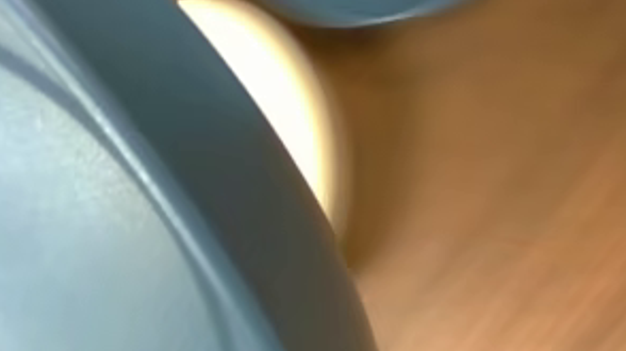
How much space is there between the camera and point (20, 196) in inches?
5.13

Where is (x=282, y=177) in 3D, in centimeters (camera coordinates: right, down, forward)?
(-0.4, 0.0, 9.1)

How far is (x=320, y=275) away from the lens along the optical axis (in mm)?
87

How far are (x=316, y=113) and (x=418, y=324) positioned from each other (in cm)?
12.8

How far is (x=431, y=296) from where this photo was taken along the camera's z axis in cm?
34.8

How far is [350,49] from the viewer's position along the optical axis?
385 millimetres

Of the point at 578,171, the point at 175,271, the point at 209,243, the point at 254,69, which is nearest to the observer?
the point at 209,243

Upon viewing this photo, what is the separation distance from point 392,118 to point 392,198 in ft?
0.14

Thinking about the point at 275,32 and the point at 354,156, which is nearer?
the point at 354,156

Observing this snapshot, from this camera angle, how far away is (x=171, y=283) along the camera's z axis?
0.12 metres

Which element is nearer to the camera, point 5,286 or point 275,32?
point 5,286

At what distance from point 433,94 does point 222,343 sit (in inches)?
9.90

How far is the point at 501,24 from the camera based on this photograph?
329mm

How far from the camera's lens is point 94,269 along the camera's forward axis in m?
0.13

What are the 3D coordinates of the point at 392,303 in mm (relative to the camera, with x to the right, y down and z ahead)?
(43, 68, 363)

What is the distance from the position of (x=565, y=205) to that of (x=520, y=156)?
1.26 inches

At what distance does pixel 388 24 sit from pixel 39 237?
27.1 centimetres

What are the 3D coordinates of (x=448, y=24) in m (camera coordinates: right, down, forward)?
(0.069, -0.076, 0.347)

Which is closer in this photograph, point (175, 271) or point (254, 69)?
point (175, 271)

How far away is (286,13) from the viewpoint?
0.41 m

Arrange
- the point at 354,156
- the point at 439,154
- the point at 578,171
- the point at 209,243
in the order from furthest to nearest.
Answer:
the point at 354,156 > the point at 439,154 > the point at 578,171 > the point at 209,243

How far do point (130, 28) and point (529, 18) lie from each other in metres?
0.27

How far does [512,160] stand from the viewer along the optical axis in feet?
1.06
